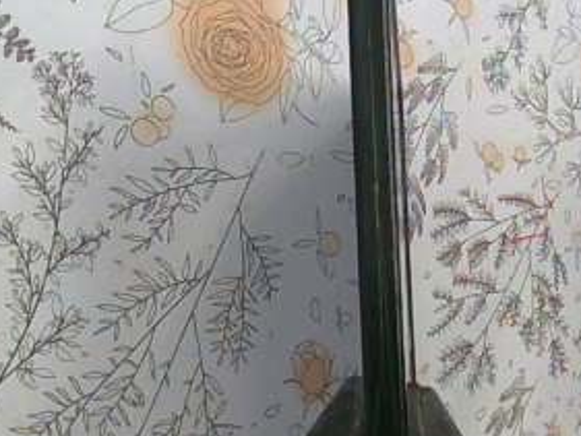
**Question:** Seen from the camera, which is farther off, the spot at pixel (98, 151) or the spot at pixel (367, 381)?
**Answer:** spot at pixel (98, 151)

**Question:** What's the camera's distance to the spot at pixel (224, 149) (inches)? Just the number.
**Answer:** 11.2

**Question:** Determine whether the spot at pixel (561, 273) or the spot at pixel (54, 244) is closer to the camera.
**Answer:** spot at pixel (54, 244)

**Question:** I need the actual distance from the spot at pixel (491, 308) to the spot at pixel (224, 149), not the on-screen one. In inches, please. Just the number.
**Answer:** 5.4

